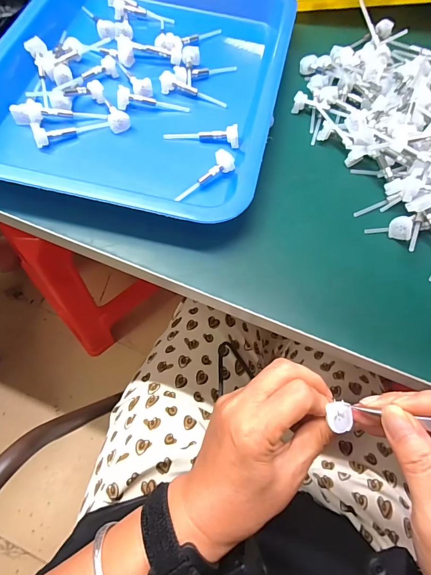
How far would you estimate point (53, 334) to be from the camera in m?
1.01

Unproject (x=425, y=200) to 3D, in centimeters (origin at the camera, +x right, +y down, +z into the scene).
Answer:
(16.8, -7.0, 27.8)

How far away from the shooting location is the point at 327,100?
34.8cm

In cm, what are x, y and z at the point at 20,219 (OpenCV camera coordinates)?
(-15.5, -5.4, 27.7)

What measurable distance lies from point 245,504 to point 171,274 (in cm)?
16.0

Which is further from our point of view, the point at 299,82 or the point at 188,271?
the point at 299,82

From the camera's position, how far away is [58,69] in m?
0.33

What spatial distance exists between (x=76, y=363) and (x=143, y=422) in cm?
64.6

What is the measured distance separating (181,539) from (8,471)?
0.22 m

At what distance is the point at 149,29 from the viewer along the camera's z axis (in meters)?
0.40

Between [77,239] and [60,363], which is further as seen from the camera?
[60,363]

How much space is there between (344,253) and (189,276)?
12.9 centimetres

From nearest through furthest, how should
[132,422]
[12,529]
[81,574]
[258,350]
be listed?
[81,574], [132,422], [258,350], [12,529]

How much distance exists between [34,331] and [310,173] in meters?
0.94

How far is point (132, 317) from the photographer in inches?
39.24

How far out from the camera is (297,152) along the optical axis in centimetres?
32.8

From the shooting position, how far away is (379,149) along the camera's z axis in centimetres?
30.2

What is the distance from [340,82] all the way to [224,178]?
17.1cm

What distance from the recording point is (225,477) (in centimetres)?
21.5

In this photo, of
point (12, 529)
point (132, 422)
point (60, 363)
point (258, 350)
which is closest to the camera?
point (132, 422)

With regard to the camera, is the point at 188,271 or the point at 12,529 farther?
the point at 12,529

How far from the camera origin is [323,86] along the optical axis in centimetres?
35.2

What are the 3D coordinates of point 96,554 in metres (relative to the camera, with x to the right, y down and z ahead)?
(-0.078, 0.175, 0.229)
